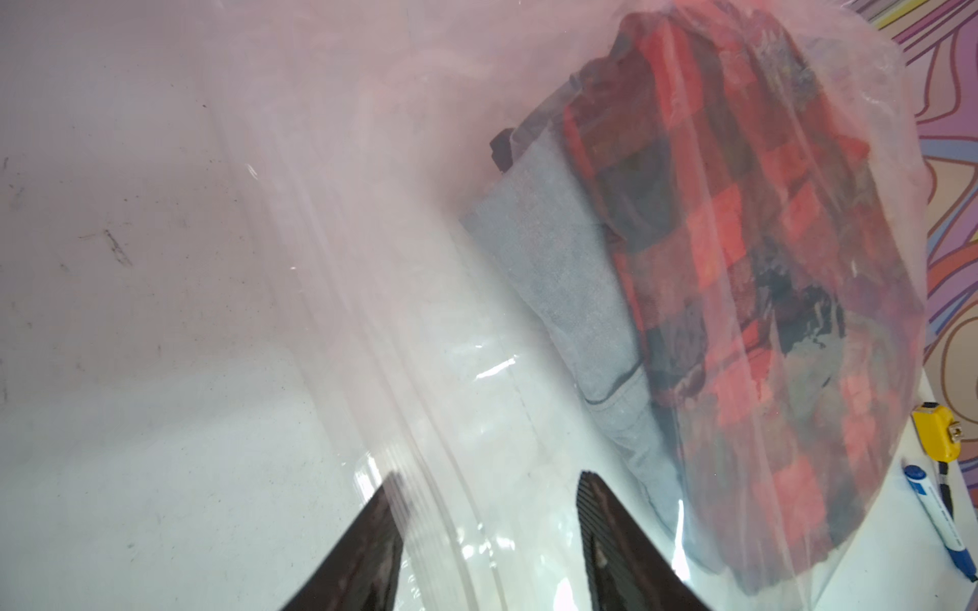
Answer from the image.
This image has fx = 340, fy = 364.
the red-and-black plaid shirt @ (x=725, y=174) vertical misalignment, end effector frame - up 6 centimeters
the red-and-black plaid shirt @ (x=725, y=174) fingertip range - 18 centimeters
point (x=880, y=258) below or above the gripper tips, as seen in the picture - above
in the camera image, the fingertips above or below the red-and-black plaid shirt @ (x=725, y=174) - below
